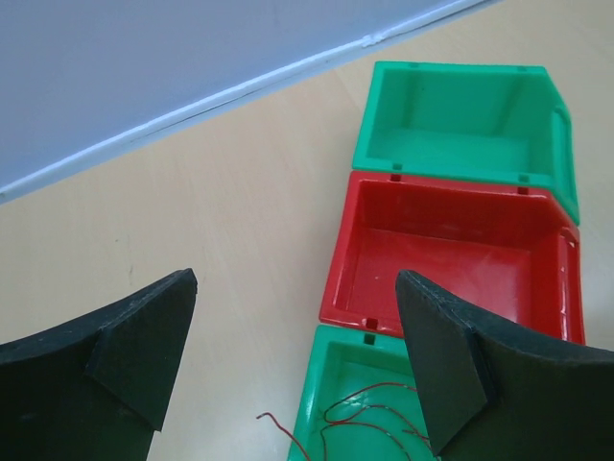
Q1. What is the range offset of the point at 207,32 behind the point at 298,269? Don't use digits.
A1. Two inches.

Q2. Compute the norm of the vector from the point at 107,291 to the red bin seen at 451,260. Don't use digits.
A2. Thirteen inches.

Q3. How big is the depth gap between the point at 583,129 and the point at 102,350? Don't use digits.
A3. Eleven inches.

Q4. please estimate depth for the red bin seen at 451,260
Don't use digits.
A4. Thirteen inches.

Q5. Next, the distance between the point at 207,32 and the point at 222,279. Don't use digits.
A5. Ten inches.

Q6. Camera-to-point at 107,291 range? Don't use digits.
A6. Fourteen inches.

